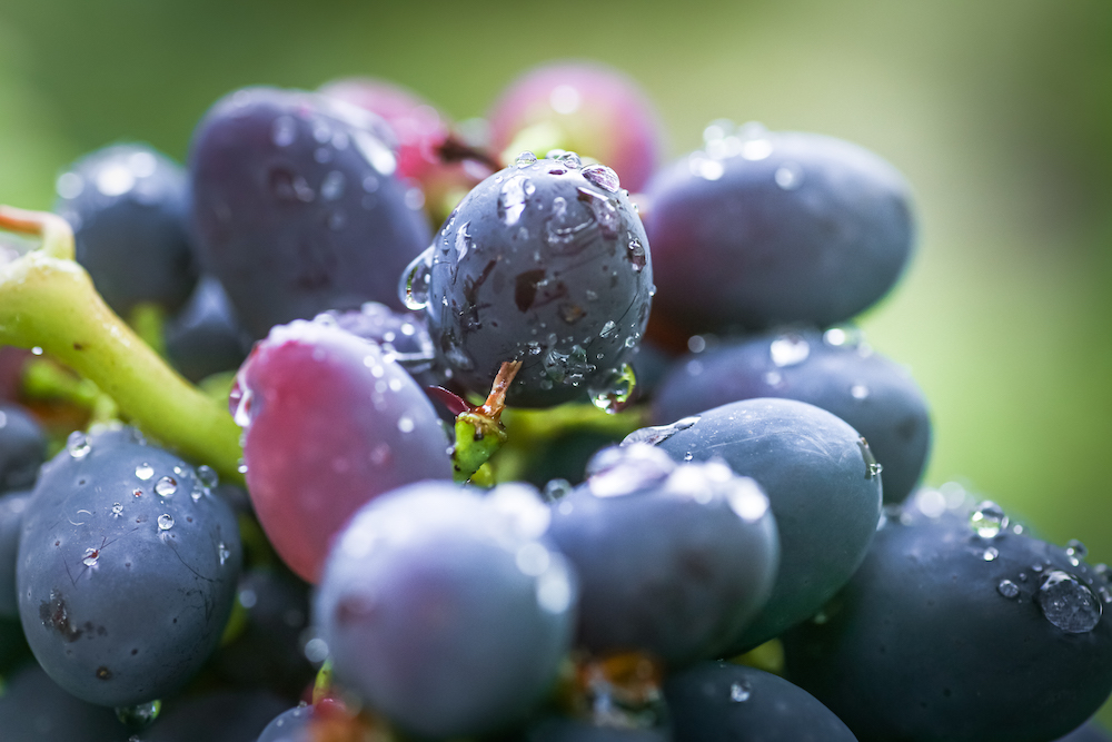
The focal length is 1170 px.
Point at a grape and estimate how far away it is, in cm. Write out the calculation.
Position in the image: (123, 569)
Opposite edges: (119, 431), (128, 704)
Apparent span = sqrt((128 - 119)^2 + (704 - 431)^2) = 273 px
Real span: about 2.0 cm
Distance = focal length * real span / apparent span = 1170 * 2.0 / 273 = 8.6 cm
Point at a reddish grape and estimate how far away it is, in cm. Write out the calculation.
Position in the image: (329, 434)
Opposite edges: (309, 581), (340, 329)
Apparent span = sqrt((340 - 309)^2 + (581 - 329)^2) = 254 px
Real span: about 1.6 cm
Distance = focal length * real span / apparent span = 1170 * 1.6 / 254 = 7.4 cm
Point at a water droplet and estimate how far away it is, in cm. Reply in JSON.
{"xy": [658, 432], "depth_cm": 8.6}
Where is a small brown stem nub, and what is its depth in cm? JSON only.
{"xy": [466, 152], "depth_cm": 10.8}
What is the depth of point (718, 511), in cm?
7.0
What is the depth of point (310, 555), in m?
0.08
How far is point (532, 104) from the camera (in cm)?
14.6
